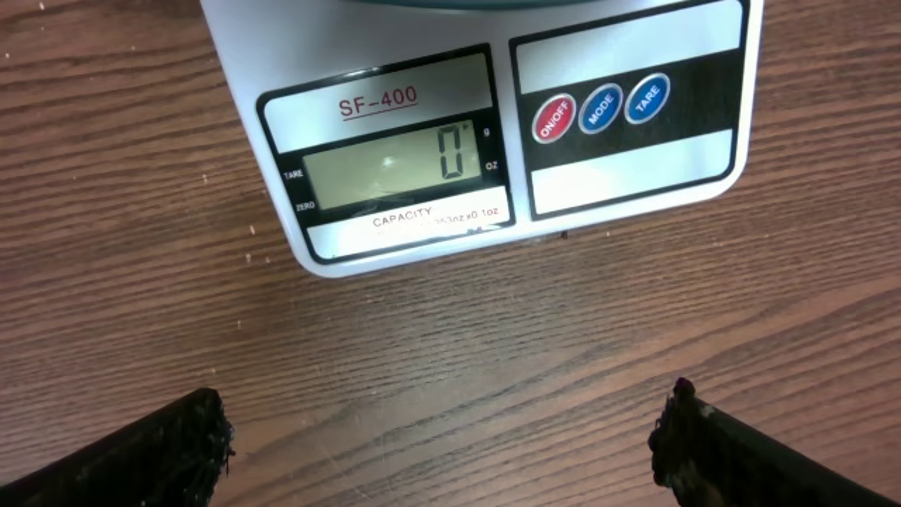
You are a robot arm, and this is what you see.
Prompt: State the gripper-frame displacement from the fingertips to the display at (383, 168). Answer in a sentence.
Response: The move that takes the tool tip to the display at (383, 168), in its own frame, is 0.8 inches left, 1.4 inches up and 2.7 inches forward.

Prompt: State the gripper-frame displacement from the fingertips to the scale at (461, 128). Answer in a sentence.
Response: The move that takes the tool tip to the scale at (461, 128), in its own frame, is 0.1 inches right, 1.8 inches up and 2.7 inches forward.

